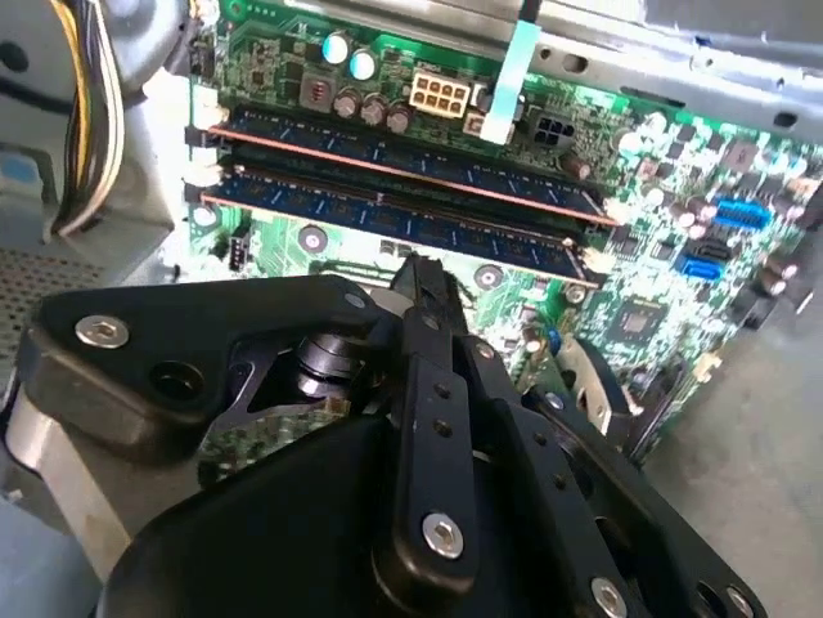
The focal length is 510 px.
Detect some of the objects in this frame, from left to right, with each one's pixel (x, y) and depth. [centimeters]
cable bundle: [95, 129]; 18.2 cm
blue RAM stick: [244, 188]; 17.3 cm
blue RAM stick: [461, 173]; 17.1 cm
light blue ribbon cable: [497, 124]; 16.2 cm
green motherboard: [691, 210]; 19.3 cm

